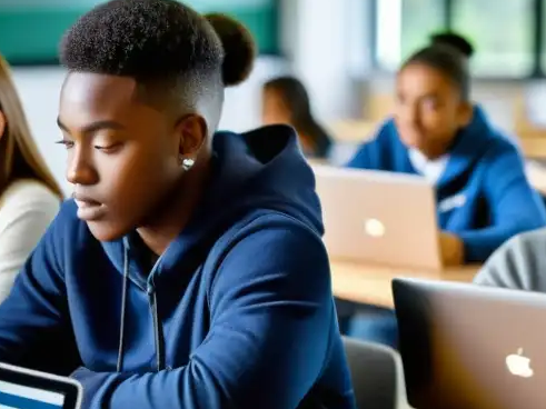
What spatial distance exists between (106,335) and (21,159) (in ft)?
1.92

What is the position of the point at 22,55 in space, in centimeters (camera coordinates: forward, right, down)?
(729, -136, -81)

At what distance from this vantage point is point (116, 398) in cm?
172

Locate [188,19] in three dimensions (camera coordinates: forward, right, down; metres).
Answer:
(1.80, -0.11, -0.25)

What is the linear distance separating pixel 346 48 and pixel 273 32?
22.5 inches

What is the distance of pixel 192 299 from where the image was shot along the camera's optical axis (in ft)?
5.94

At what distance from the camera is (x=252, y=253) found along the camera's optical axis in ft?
5.65

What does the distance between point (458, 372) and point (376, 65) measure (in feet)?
23.5

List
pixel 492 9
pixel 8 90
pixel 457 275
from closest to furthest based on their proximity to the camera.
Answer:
pixel 8 90 → pixel 457 275 → pixel 492 9

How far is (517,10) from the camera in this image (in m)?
8.12

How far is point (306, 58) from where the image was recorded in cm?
871

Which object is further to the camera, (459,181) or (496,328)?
(459,181)

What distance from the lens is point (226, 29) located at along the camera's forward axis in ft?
9.79

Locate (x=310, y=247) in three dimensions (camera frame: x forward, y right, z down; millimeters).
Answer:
(1737, 48, 54)

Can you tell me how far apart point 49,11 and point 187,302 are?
5773mm

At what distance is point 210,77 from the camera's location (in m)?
1.82

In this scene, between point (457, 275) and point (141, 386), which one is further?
point (457, 275)

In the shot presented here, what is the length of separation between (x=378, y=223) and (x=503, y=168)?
475mm

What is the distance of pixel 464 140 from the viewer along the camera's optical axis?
3.78 m

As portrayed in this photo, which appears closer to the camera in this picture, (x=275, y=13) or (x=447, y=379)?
(x=447, y=379)

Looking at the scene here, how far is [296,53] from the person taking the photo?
8.71 m

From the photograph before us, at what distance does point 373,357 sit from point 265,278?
0.51 metres

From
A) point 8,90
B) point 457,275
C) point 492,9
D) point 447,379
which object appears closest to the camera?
point 447,379
